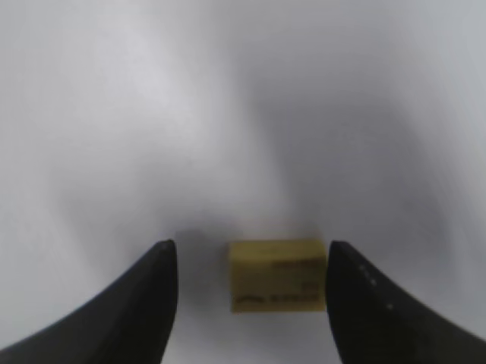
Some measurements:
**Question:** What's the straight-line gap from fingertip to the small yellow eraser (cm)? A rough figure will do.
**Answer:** 1 centimetre

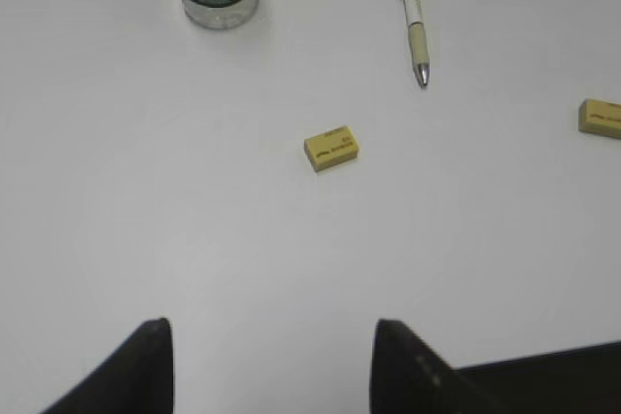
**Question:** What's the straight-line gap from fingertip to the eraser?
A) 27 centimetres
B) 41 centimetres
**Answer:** A

